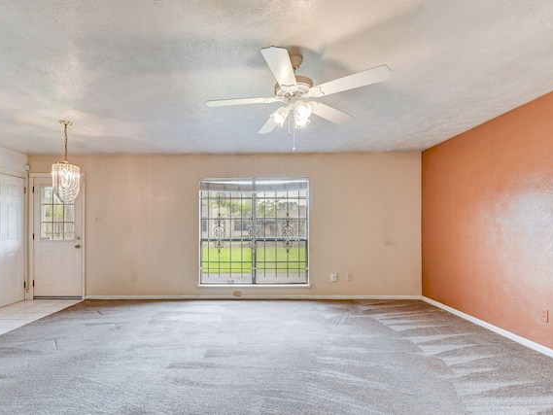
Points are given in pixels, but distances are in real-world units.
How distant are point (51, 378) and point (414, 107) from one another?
4.07 m

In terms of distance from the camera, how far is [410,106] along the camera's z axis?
3.11m

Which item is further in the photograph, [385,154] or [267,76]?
[385,154]

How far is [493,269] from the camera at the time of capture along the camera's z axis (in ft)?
11.8

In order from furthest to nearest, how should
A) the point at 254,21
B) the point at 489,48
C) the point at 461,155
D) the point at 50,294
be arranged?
1. the point at 50,294
2. the point at 461,155
3. the point at 489,48
4. the point at 254,21

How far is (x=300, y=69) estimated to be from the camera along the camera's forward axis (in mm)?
2289

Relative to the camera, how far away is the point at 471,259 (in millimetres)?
3955

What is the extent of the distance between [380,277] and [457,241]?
135 cm

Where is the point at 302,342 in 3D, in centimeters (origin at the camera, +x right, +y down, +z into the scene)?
(27, 142, 327)

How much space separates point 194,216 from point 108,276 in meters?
1.74

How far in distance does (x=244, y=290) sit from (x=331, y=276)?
1466mm

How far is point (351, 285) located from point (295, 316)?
138 cm

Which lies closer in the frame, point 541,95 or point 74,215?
point 541,95

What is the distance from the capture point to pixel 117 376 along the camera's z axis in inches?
99.1

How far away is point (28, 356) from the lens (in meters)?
2.89

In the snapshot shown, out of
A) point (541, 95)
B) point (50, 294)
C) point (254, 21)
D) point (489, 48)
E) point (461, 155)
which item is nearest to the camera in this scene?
point (254, 21)

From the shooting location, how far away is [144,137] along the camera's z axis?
13.4 ft

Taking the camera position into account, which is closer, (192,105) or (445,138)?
(192,105)

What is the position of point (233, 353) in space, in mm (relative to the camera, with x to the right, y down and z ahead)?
(-417, 1414, 2990)

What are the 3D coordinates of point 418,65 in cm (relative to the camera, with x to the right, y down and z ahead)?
(104, -104, 229)

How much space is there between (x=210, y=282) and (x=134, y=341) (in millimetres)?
2384

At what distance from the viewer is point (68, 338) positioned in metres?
3.33

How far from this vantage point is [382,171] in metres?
5.18
